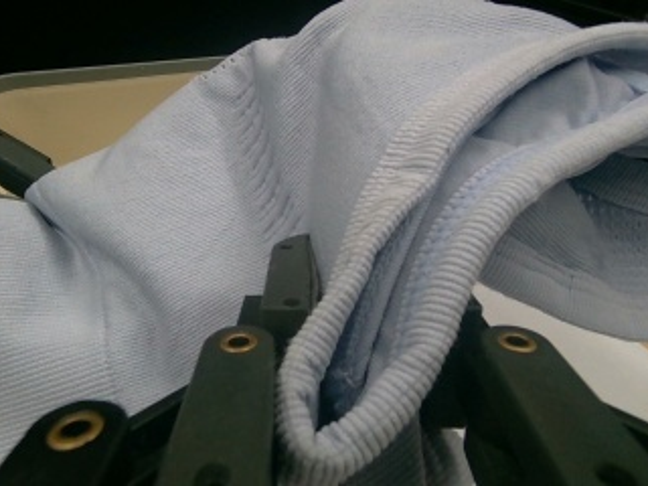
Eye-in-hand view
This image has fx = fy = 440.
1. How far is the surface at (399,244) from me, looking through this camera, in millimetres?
Approx. 82 millimetres
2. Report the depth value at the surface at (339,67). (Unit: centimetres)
Approx. 11.4 centimetres
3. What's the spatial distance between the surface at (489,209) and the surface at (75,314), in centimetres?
Approx. 11.5 centimetres
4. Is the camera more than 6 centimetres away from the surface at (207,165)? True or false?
True
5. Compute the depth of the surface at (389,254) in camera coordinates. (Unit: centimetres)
Approx. 8.2 centimetres
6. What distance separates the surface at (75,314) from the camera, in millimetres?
Approx. 125 millimetres
